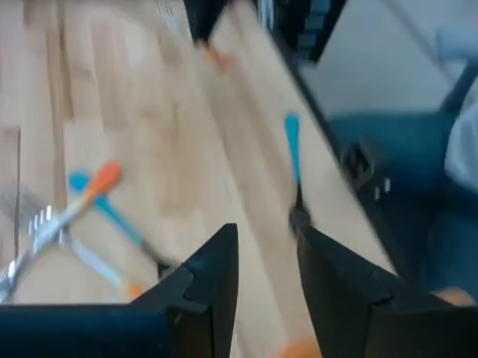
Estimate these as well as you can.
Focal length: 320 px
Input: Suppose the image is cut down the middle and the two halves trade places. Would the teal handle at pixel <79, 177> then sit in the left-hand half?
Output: No
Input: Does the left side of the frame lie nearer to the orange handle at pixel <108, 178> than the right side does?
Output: Yes
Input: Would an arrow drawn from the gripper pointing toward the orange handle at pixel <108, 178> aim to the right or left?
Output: Left
